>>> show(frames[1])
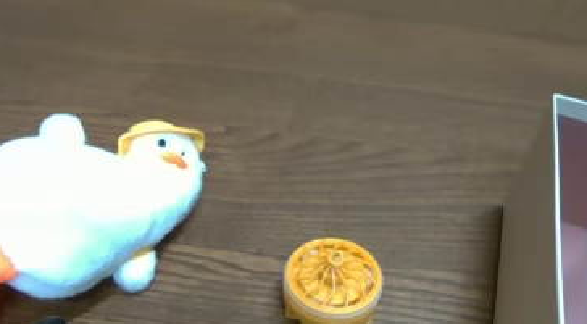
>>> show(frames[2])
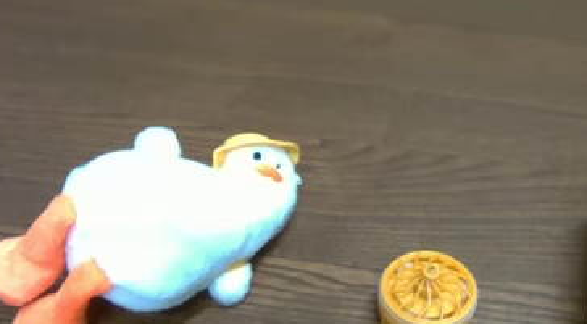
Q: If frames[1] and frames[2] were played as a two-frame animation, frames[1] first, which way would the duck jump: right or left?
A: right
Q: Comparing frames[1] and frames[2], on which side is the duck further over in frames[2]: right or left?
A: right
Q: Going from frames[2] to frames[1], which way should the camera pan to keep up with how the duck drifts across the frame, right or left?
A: left
